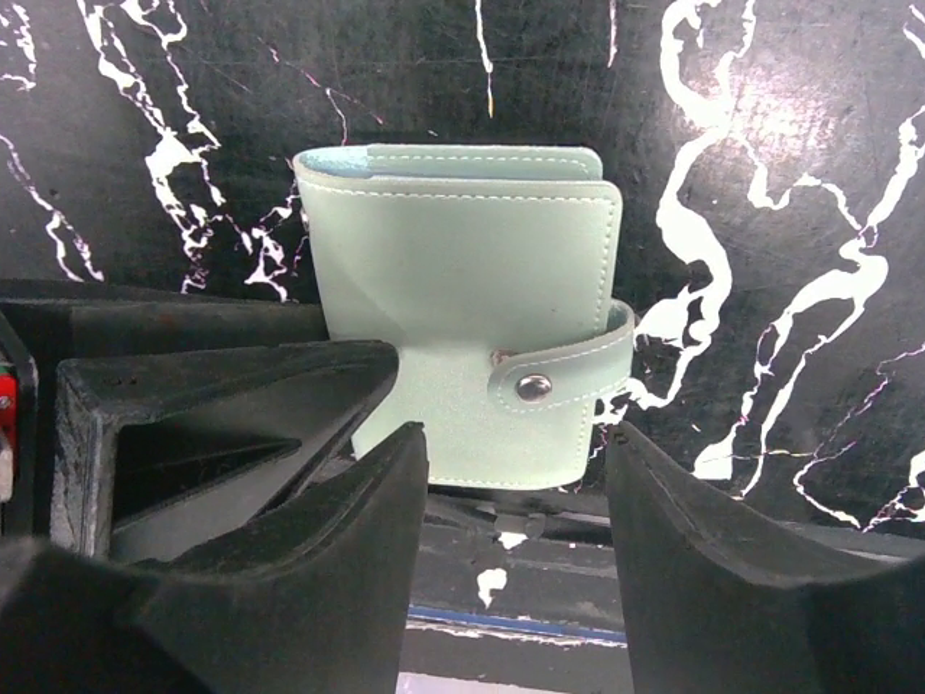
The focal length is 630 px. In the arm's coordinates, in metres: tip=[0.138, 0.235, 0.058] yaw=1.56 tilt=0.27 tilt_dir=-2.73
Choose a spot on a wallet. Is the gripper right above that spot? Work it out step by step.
Wallet: pixel (464, 234)
Going straight down, the gripper lands at: (522, 383)
Error right in the image ≈ -0.015 m
Error up in the image ≈ 0.038 m
Image right, in the arm's axes = (cos(yaw), sin(yaw)) = (cos(1.56), sin(1.56)) = (0.011, 1.000)
Image up, in the arm's axes = (-sin(yaw), cos(yaw)) = (-1.000, 0.011)
Move = error right · image right + error up · image up = -0.015 · (0.011, 1.000) + 0.038 · (-1.000, 0.011) = (-0.038, -0.015) m
New position = tip + move = (0.138, 0.235) + (-0.038, -0.015) = (0.100, 0.220) m
Distance to move = √((-0.038)² + (-0.015)²) = 0.041 m
Lined up (within 0.02 m)? 0.041 ≥ 0.02, so no
